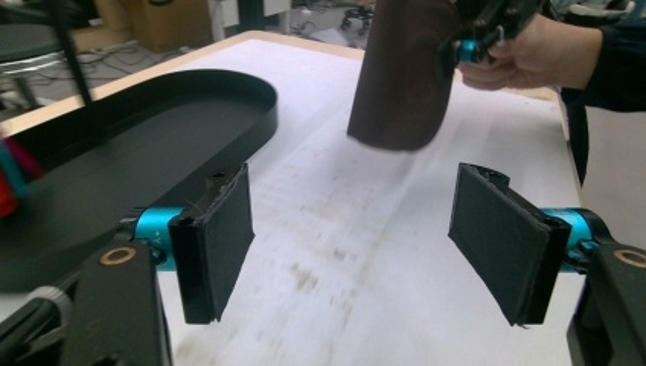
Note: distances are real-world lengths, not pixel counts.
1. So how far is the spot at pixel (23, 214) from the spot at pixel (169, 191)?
11.3 centimeters.
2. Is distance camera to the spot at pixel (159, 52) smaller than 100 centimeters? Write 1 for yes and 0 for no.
0
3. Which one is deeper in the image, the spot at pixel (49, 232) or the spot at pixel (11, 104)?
The spot at pixel (11, 104).
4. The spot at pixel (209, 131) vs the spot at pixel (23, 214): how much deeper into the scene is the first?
10.5 centimeters.
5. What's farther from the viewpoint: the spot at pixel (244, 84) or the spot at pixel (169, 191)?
The spot at pixel (244, 84).
